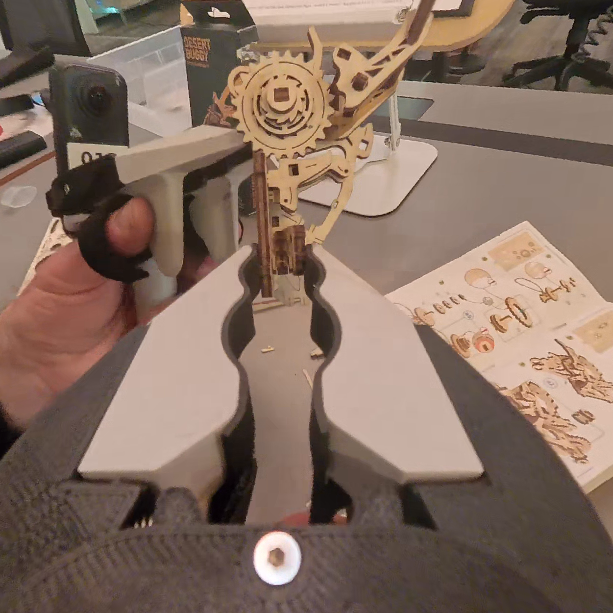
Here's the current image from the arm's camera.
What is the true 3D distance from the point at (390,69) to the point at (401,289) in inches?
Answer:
8.8 inches
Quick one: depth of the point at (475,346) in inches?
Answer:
11.8 inches
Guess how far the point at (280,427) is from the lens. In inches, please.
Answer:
11.2 inches
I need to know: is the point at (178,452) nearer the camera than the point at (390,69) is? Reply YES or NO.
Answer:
YES
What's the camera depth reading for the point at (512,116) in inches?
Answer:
21.0 inches
